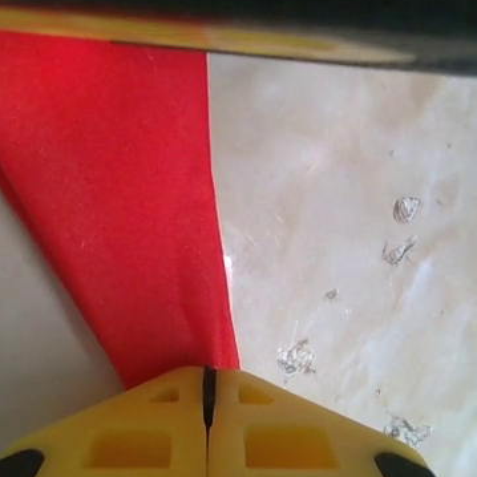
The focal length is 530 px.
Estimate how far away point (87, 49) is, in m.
0.083
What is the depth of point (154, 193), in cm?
9.0
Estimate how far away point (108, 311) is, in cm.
8.6
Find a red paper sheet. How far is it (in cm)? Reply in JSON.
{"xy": [88, 130], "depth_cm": 8.4}
